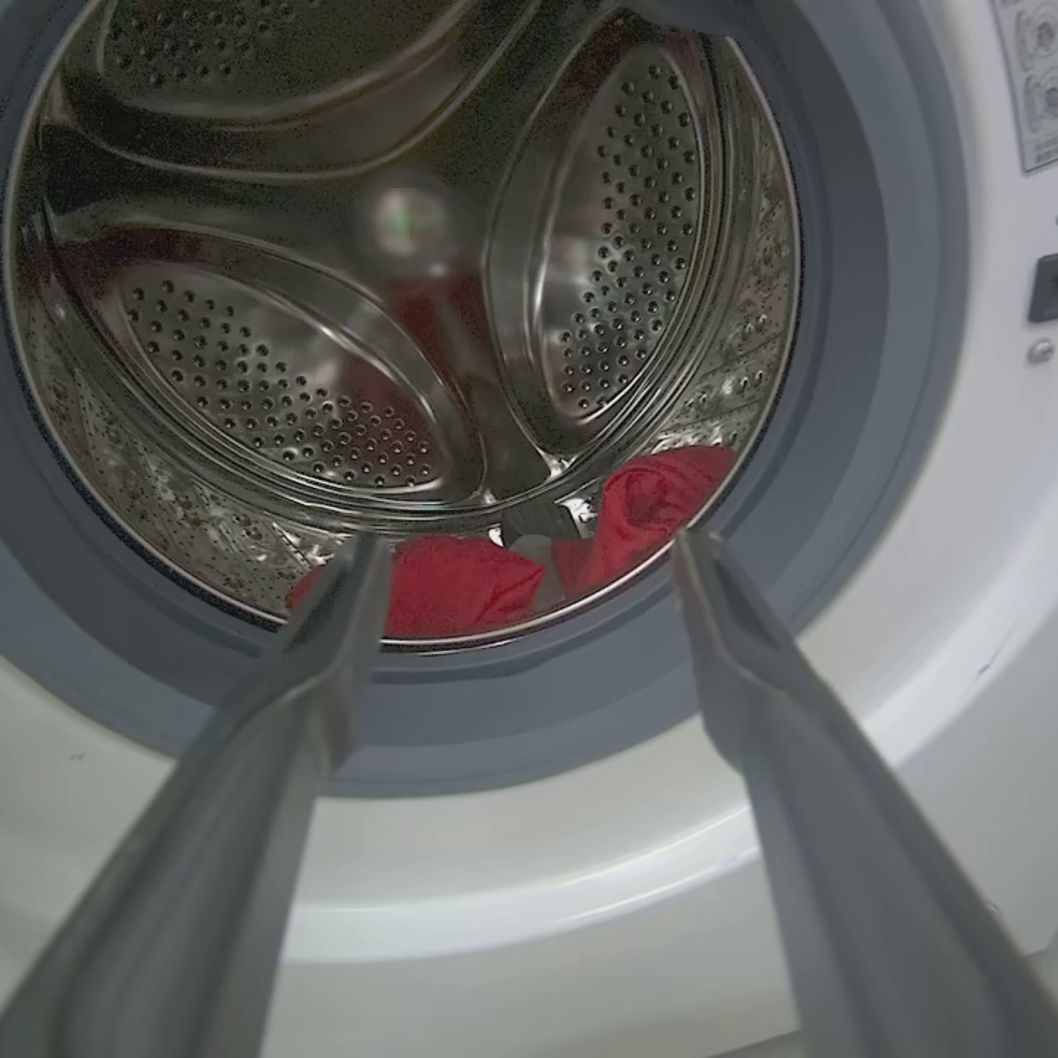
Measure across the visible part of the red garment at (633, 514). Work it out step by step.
Actual size ≈ 12.1 cm
Opposite edges: (563, 581), (705, 447)
Size in the image = √((705 - 563)² + (581 - 447)²) = 195 px
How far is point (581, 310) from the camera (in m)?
0.65
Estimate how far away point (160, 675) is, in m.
0.26
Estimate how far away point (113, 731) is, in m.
0.26
